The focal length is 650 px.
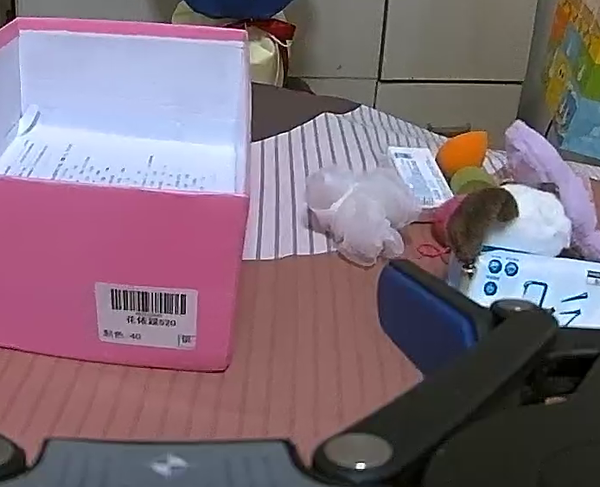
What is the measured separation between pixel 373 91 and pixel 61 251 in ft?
3.472

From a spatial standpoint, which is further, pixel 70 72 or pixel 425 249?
pixel 70 72

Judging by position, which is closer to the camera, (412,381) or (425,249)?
(412,381)

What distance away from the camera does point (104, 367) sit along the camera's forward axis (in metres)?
0.330

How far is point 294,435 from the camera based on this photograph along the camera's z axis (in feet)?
1.020

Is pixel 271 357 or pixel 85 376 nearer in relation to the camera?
pixel 85 376

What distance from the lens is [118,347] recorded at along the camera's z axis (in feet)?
1.060

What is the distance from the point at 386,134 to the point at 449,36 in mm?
699

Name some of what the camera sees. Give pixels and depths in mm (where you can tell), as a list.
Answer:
- open pink box (63, 264): 292 mm
- pale mesh pouf (361, 208)
- orange-green toy (469, 161): 533 mm

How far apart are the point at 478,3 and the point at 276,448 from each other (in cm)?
129.0

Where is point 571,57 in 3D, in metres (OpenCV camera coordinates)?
(0.453, -0.276, 0.959)

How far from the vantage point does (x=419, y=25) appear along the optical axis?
120.7cm

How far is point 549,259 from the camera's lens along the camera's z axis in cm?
35.1

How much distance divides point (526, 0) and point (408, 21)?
0.271 meters

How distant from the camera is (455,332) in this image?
4.33 inches

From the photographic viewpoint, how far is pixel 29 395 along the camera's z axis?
0.302m

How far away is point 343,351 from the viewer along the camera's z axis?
0.368 m

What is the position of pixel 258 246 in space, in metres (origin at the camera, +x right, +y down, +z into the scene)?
(-0.029, 0.002, 0.448)
